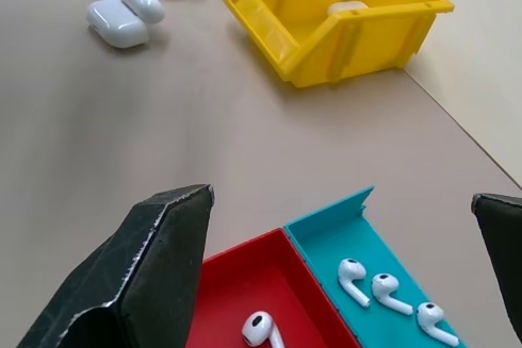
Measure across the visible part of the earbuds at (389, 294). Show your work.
Actual size: about 2.5 cm
Opposite edges: (378, 274), (399, 312)
Apparent size = sqrt((399 - 378)^2 + (312 - 274)^2) = 43 px
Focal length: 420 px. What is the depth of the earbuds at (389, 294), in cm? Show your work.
Depth = focal length * actual size / apparent size = 420 * 2.5 / 43 = 24.4 cm
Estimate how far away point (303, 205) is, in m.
0.29
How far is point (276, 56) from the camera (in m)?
0.34
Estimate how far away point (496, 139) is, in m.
0.39
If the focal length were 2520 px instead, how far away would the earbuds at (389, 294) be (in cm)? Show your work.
Depth = focal length * actual size / apparent size = 2520 * 2.5 / 43 = 146.5 cm
